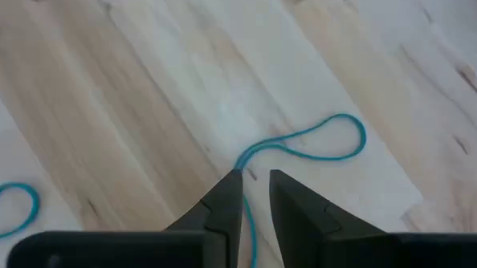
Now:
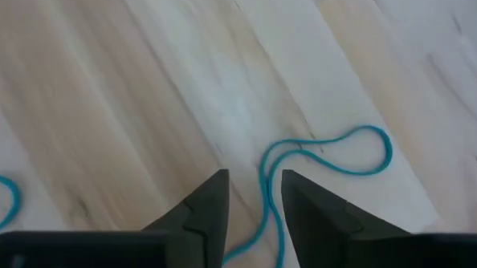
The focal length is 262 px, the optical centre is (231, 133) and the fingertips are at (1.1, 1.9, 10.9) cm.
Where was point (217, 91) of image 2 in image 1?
[202, 98]
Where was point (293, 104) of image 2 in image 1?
[273, 104]
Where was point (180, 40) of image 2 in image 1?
[166, 54]
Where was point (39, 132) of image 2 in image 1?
[51, 145]
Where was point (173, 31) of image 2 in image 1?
[160, 46]
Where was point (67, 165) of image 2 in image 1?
[77, 172]
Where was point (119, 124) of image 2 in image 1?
[118, 133]
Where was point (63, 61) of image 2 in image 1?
[68, 81]
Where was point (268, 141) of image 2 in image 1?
[252, 139]
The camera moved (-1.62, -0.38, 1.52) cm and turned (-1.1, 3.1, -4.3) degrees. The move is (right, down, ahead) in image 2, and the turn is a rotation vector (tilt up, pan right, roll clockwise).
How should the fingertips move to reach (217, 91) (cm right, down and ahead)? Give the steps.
Same point in image 1: (202, 98)
Lens distortion: small
Without the rotation = (202, 98) rotated by (1.1, -3.1, 4.3) degrees = (190, 90)
Disparity in x = 190 - 217 = -27 px
Pixels from centre = 190 - 231 = -41 px
Depth = (focal length · move right - pixels from centre · move ahead) / disparity = (262 · (-1.62) - (-41) · 1.52) / (-27) = (-424.44 - (-62.32)) / (-27) = -362.12 / (-27) = 13.4 cm
Right of the camera = (x - centre x) · depth / focal length = (217 - 231) · 13.4 / 262 = -0.7 cm
Down from the camera = (y - centre y) · depth / focal length = (91 - 133) · 13.4 / 262 = -2.1 cm
Offset = (right, down, depth) - fingertips = (-0.7, -2.1, 13.4) - (1.1, 1.9, 10.9) = (-1.8, -4.0, 2.5) cm
Would closing now pinch that exact spot? no
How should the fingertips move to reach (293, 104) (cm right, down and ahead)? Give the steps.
Same point in image 1: (273, 104)
Lens distortion: small
Without the rotation = (273, 104) rotated by (1.1, -3.1, 4.3) degrees = (261, 102)
Disparity in x = 261 - 293 = -32 px
Pixels from centre = 261 - 231 = 30 px
Depth = (focal length · move right - pixels from centre · move ahead) / disparity = (262 · (-1.62) - 30 · 1.52) / (-32) = (-424.44 - 45.6) / (-32) = -470.04 / (-32) = 14.7 cm
Right of the camera = (x - centre x) · depth / focal length = (293 - 231) · 14.7 / 262 = 3.5 cm
Down from the camera = (y - centre y) · depth / focal length = (104 - 133) · 14.7 / 262 = -1.6 cm
Offset = (right, down, depth) - fingertips = (3.5, -1.6, 14.7) - (1.1, 1.9, 10.9) = (2.4, -3.5, 3.8) cm
Would closing now pinch that exact spot? no
